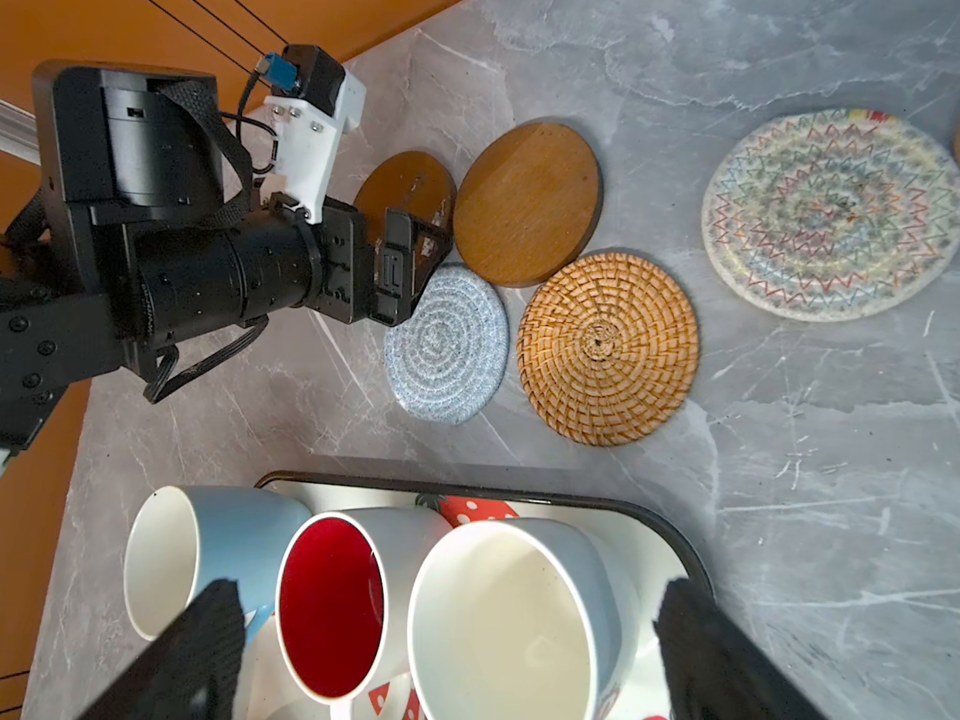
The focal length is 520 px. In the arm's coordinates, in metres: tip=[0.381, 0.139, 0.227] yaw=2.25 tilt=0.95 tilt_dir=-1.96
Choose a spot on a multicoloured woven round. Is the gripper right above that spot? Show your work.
Multicoloured woven round: pixel (833, 214)
Going straight down, the gripper lands at: (681, 537)
Error right in the image ~ 0.088 m
Error up in the image ~ 0.141 m
Image right, in the arm's axes = (cos(yaw), sin(yaw)) = (cos(2.25), sin(2.25)) = (-0.628, 0.778)
Image up, in the arm's axes = (-sin(yaw), cos(yaw)) = (-0.778, -0.628)
Move = error right * image right + error up * image up = 0.088 * (-0.628, 0.778) + 0.141 * (-0.778, -0.628) = (-0.165, -0.020) m
Target = tip + move = (0.381, 0.139) + (-0.165, -0.020) = (0.216, 0.119) m
Distance to move = sqrt((-0.165)**2 + (-0.020)**2) = 0.166 m
Lined up (within 0.02 m)? 0.166 >= 0.02, so no
